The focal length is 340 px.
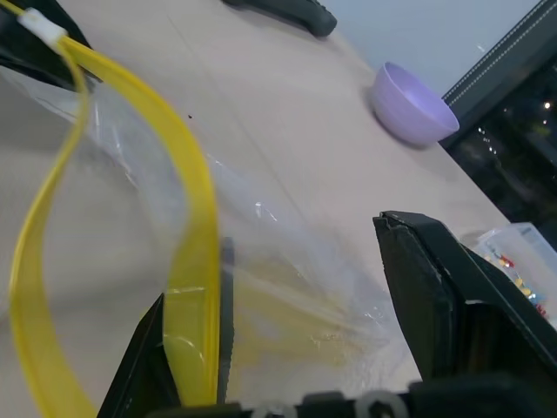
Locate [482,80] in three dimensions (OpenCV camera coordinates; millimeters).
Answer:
(404, -248, 659)

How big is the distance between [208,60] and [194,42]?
23 mm

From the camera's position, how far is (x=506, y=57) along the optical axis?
631 millimetres

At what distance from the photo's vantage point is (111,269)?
154mm

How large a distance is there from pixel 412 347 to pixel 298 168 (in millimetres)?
227

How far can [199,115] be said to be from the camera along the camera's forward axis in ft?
0.825

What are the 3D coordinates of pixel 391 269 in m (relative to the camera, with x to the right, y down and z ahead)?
(0.029, 0.015, 0.085)

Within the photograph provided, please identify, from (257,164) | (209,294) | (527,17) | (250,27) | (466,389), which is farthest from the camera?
(527,17)

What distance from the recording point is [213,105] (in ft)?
0.883

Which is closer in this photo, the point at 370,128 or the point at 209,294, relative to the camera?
the point at 209,294

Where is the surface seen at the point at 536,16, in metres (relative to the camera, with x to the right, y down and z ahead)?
(0.443, -0.324, 0.576)

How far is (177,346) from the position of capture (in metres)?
0.068

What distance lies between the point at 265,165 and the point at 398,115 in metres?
0.247

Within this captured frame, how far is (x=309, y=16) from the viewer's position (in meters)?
0.495

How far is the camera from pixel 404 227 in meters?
0.080

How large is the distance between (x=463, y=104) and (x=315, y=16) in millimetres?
380

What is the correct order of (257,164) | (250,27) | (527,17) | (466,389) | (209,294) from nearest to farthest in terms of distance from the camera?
(466,389) → (209,294) → (257,164) → (250,27) → (527,17)

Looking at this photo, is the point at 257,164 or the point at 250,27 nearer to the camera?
the point at 257,164

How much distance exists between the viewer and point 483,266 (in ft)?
0.216

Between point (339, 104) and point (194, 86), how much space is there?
227 mm

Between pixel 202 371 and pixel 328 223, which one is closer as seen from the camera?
pixel 202 371

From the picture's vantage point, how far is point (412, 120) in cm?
42.4

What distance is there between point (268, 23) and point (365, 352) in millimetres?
417
